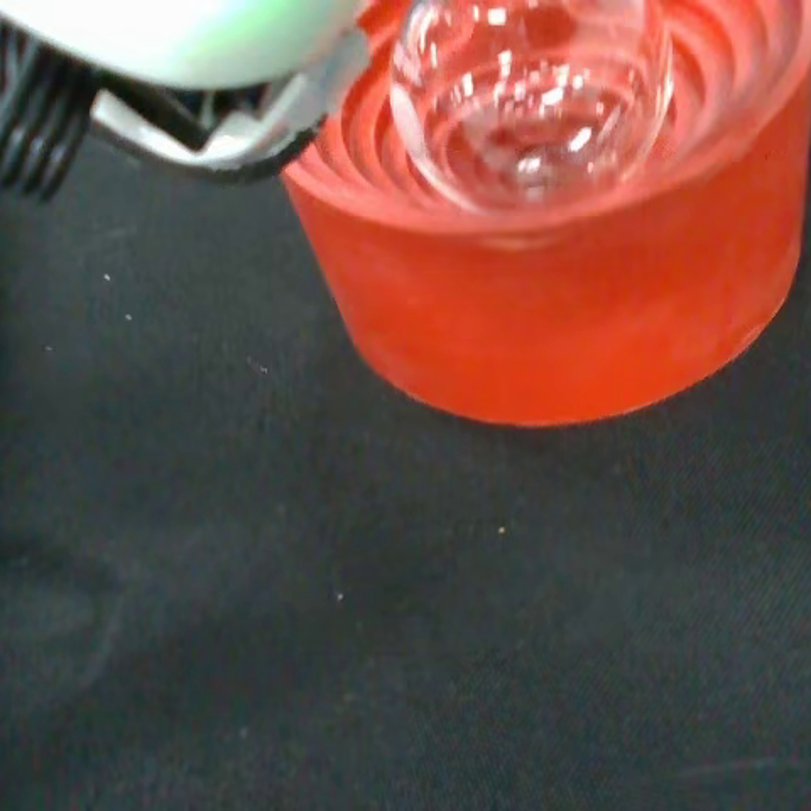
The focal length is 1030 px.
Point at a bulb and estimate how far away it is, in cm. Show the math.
Position in the image: (529, 102)
Edges: (391, 105), (668, 105)
Size in pixels = 668 - 391 = 277 px
True size ~ 4.7 cm
Depth = focal length * true size / size in pixels = 1030 * 4.7 / 277 = 17.5 cm
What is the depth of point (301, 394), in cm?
20.4
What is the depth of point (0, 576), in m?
0.192
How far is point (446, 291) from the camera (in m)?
0.161
